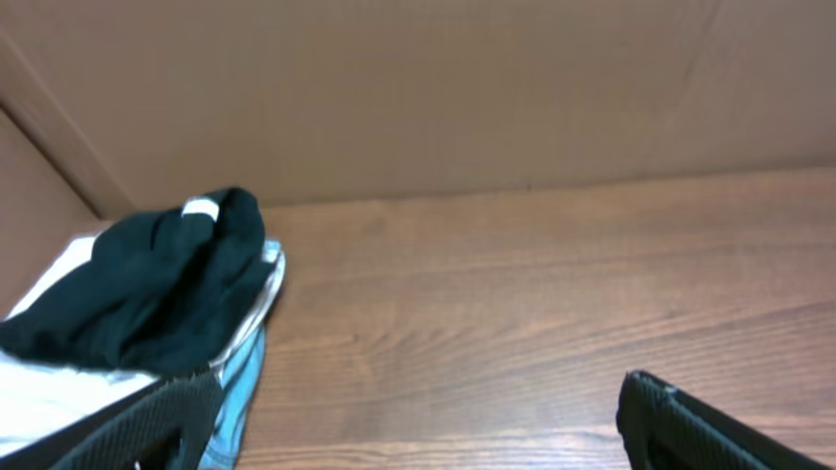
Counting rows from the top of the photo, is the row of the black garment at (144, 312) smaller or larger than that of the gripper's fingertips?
smaller
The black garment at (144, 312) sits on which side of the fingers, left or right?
left
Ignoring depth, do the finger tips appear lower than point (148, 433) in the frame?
no
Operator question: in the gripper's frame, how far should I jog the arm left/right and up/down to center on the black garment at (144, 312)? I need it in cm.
22.8 cm to the left / 13.8 cm down
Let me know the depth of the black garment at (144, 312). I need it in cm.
roughly 34.9 cm
